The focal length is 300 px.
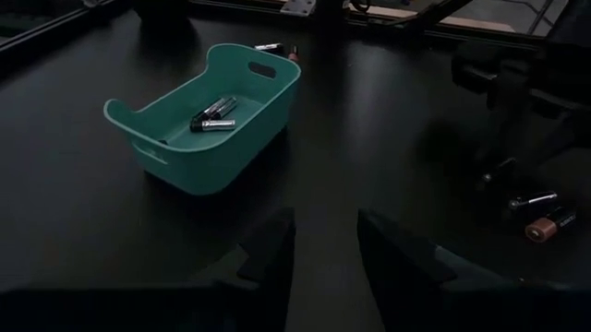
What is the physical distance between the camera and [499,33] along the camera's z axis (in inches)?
19.16

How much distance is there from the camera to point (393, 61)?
432 millimetres

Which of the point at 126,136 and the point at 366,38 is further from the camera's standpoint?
the point at 366,38

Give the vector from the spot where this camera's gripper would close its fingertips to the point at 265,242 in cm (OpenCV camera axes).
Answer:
(-1.8, 0.0, -3.3)

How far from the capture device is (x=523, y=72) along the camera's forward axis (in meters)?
0.262

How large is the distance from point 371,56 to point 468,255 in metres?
0.318

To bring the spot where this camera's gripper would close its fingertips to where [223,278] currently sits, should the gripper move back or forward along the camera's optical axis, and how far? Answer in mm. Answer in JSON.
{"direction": "back", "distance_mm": 51}

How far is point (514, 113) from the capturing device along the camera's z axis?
265 mm

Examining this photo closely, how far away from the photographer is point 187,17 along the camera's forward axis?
0.498 meters

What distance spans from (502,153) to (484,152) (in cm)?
1.8

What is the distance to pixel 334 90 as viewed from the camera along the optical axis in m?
0.364

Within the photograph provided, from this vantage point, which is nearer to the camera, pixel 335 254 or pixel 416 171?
pixel 335 254

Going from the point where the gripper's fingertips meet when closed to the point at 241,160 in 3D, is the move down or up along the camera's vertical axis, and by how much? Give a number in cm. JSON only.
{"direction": "up", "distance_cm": 2.5}

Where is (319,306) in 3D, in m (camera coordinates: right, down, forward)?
(0.013, 0.085, 0.183)

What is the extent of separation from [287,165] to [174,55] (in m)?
0.255

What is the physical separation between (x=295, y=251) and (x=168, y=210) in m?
0.102

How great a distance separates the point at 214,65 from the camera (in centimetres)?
30.4

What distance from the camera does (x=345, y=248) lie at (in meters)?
0.213

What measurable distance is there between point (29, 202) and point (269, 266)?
0.254 metres

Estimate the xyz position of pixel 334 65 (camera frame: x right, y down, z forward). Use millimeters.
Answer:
(51, -141, 409)

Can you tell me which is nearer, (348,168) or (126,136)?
(126,136)

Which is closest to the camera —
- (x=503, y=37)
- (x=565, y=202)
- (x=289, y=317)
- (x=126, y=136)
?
(x=289, y=317)

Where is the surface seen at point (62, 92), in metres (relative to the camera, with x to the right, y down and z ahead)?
(-0.259, -0.084, 0.326)

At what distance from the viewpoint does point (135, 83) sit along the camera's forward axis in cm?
34.9

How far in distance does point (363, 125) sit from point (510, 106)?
0.131 meters

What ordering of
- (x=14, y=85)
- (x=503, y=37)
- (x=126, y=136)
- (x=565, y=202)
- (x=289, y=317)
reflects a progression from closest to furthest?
(x=289, y=317)
(x=126, y=136)
(x=565, y=202)
(x=14, y=85)
(x=503, y=37)

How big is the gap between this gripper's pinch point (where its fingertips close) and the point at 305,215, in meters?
0.123
